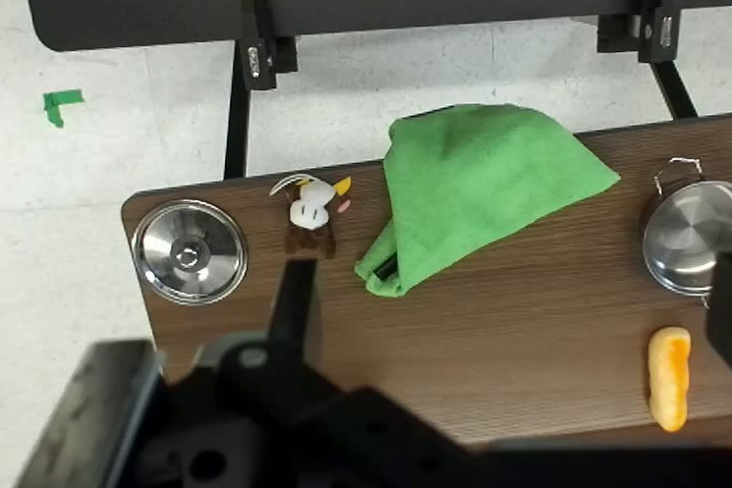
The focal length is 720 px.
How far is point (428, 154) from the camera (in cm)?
58.6
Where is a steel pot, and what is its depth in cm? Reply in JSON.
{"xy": [700, 232], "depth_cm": 58.7}
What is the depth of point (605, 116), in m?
1.305
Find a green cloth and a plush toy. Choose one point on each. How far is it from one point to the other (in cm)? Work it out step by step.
Green cloth: at (474, 178), depth ≈ 56.8 cm
Plush toy: at (310, 211), depth ≈ 58.9 cm
Difference in the image plane ≈ 13.4 cm
Depth difference = 58.9 - 56.8 = 2.1 cm
Straight-line distance = sqrt(difference in the image plane^2 + depth difference^2) = sqrt(13.4^2 + 2.1^2) = 13.6 cm
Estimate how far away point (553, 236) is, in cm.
60.4
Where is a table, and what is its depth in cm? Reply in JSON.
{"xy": [513, 359], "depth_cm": 65.0}
